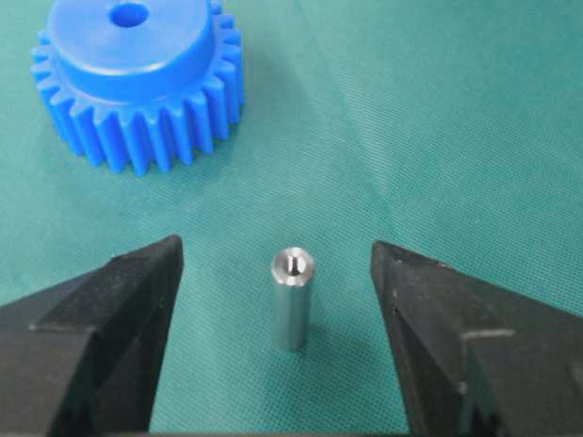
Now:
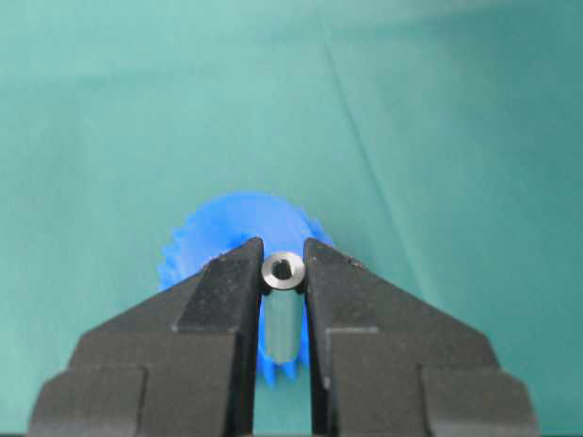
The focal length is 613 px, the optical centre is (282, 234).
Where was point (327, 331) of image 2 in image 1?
on the gripper
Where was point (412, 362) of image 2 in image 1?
on the gripper
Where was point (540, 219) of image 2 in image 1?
[467, 13]
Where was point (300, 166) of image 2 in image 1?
out of view
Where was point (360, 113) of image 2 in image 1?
out of view
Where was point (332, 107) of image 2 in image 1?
out of view
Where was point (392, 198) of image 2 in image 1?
out of view
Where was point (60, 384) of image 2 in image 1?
on the gripper
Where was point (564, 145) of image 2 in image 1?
out of view
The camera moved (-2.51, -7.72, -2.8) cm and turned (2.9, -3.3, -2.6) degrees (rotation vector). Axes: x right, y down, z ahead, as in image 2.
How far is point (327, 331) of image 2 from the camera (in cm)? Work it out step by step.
Match in image 1: it moves with the camera, so can't triangulate
Depth ≈ 10.1 cm
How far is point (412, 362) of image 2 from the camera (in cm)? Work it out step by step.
Match in image 1: it moves with the camera, so can't triangulate
Depth ≈ 8.6 cm
